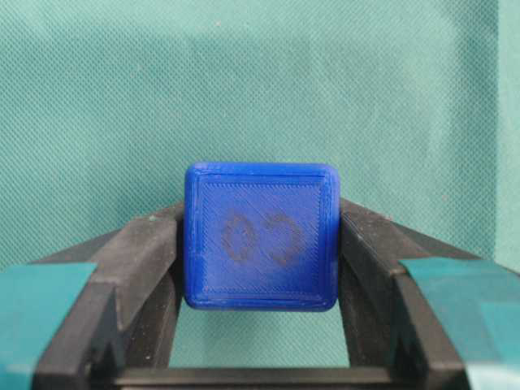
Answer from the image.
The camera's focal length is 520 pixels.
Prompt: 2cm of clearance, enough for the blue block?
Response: No

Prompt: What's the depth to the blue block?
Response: Approximately 13.1cm

